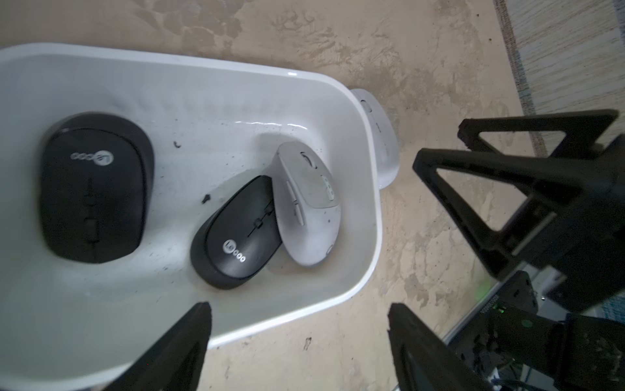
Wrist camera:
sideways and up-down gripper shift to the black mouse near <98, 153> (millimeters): left: 128; up: 45
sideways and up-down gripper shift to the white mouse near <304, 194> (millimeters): right: 2; up: 8
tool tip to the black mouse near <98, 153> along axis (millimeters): 70
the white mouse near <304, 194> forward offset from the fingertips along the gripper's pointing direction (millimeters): 88
